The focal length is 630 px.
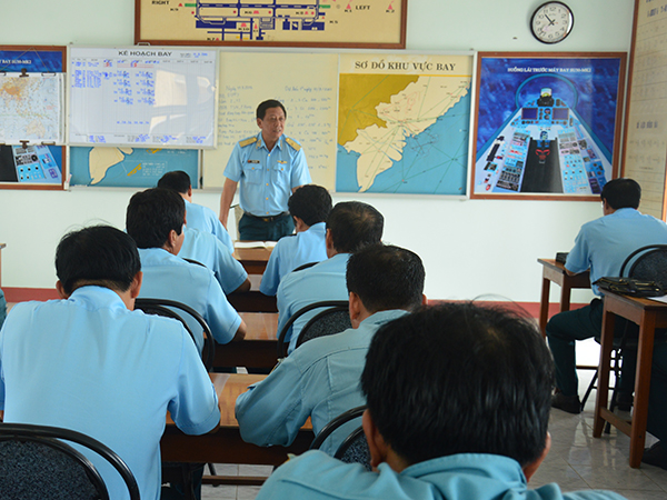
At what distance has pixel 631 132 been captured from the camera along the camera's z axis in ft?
17.0

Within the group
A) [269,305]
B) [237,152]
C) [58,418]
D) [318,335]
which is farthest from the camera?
[237,152]

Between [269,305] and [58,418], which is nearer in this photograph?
[58,418]

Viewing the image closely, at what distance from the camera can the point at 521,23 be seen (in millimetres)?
5207

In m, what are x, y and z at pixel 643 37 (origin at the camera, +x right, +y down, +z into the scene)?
(2.47, -1.70, 5.02)

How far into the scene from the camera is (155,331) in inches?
52.3

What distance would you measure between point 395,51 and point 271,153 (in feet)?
4.52

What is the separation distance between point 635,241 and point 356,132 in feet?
8.38

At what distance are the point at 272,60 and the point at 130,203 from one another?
3233 millimetres

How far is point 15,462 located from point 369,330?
2.35 feet

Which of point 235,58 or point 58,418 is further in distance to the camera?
point 235,58

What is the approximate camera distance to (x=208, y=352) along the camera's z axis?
2.06 m

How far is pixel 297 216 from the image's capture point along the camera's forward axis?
11.0ft

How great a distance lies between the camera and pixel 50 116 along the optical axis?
5.34 metres

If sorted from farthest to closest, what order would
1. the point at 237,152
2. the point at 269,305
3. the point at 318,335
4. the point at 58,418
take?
the point at 237,152 → the point at 269,305 → the point at 318,335 → the point at 58,418

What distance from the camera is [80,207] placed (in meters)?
5.50

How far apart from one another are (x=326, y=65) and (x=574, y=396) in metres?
3.23

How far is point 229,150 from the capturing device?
5.37m

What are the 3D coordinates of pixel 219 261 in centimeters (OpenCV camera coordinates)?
(-56, 6, 309)

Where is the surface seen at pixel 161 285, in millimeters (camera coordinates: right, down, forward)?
(-599, 122, 2193)

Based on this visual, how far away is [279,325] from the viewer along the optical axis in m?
2.41

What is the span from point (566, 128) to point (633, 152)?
0.56m

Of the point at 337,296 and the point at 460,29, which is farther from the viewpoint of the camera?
the point at 460,29
